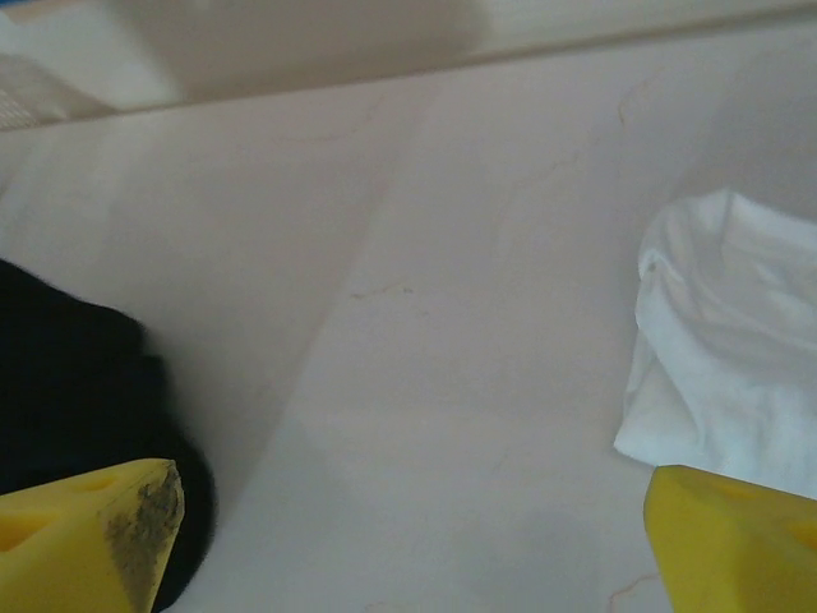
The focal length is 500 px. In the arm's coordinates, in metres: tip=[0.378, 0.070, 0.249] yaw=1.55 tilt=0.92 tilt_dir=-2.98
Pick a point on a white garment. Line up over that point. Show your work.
White garment: pixel (721, 388)
Spot straight below the gripper: (499, 521)
Gap right in the image ≈ 0.122 m
Gap up in the image ≈ 0.063 m
Image right, in the arm's axes = (cos(yaw), sin(yaw)) = (cos(1.55), sin(1.55)) = (0.021, 1.000)
Image up, in the arm's axes = (-sin(yaw), cos(yaw)) = (-1.000, 0.021)
Move = gap right × image right + gap up × image up = 0.122 × (0.021, 1.000) + 0.063 × (-1.000, 0.021) = (-0.060, 0.123) m
Goal = tip + move = (0.378, 0.070) + (-0.060, 0.123) = (0.318, 0.193) m
Length of the move = √((-0.060)² + 0.123²) = 0.137 m
Lined up before the move (within 0.02 m)? 0.137 ≥ 0.02, so no
